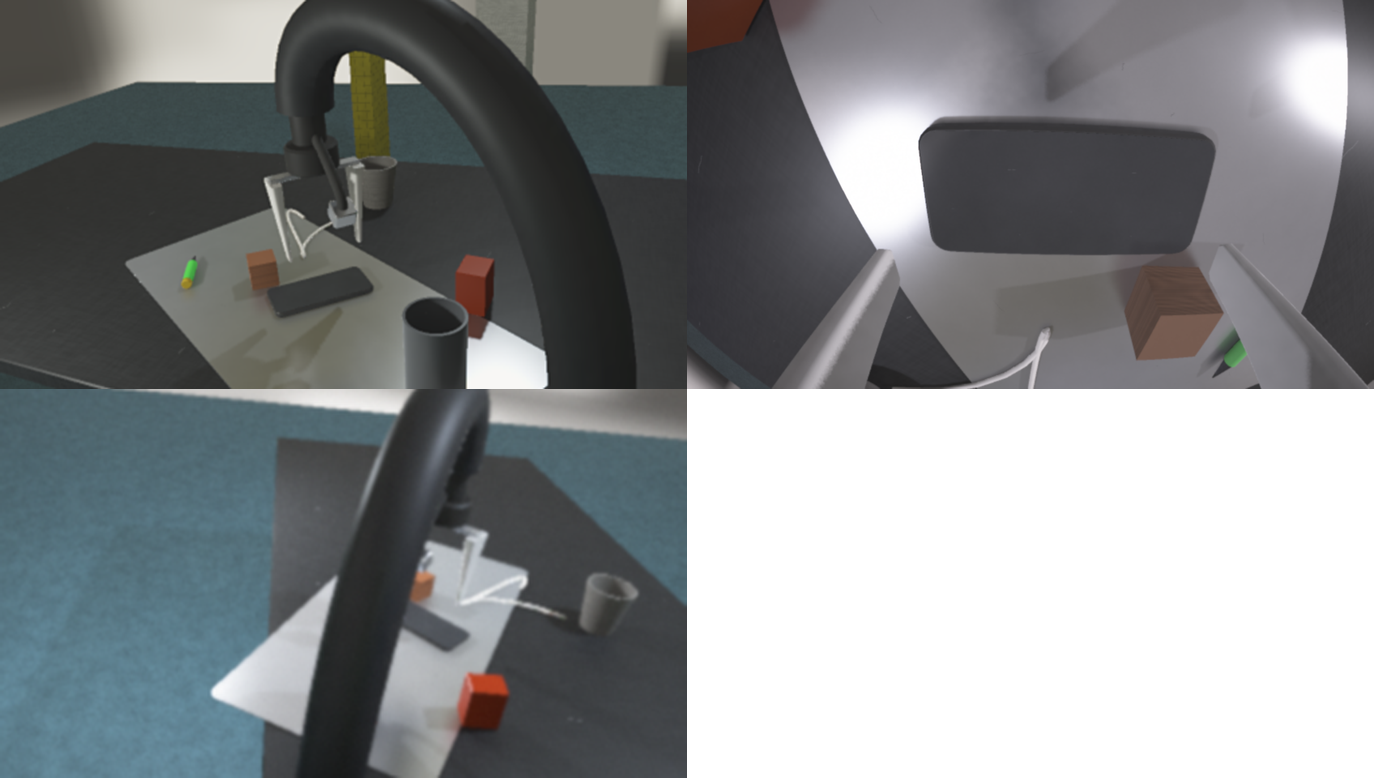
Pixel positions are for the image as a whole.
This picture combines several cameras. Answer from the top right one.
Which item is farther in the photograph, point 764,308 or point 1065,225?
point 764,308

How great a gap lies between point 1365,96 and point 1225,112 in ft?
0.44

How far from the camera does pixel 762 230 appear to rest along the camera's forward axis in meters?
0.20

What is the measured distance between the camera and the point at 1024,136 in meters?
0.15

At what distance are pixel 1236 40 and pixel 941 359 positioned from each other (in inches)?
12.25

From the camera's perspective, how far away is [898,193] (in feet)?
0.57

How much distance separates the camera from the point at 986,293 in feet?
0.69

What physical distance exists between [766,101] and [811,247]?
0.353ft

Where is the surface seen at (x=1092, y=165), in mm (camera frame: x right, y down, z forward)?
(30, -14, 156)

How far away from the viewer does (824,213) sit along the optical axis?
0.19 metres

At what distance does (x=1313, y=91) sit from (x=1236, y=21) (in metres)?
0.07

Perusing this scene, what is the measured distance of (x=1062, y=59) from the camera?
0.14m

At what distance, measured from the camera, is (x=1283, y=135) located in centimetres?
15.2

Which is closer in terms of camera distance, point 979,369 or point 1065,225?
point 1065,225

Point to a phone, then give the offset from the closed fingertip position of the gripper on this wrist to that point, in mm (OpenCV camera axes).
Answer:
(1062, 188), offset (7, -25, 67)

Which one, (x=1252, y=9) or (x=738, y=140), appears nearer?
(x=1252, y=9)

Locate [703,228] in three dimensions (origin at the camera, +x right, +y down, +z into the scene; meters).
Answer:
(-0.309, 0.033, 0.199)

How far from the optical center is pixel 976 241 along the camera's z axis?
0.586 feet

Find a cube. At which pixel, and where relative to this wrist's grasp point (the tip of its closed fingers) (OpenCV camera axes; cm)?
(1171, 312), offset (6.7, 4.3, 6.5)
